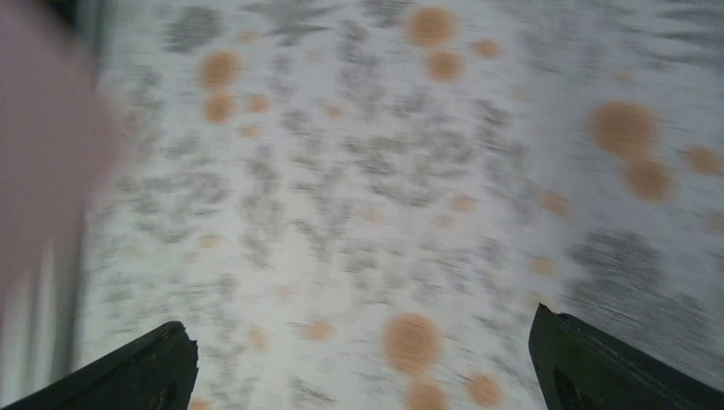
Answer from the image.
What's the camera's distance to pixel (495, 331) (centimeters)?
24.8 cm
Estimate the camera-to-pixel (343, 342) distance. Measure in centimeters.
26.2 cm
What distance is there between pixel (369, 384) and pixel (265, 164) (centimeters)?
18.8 cm
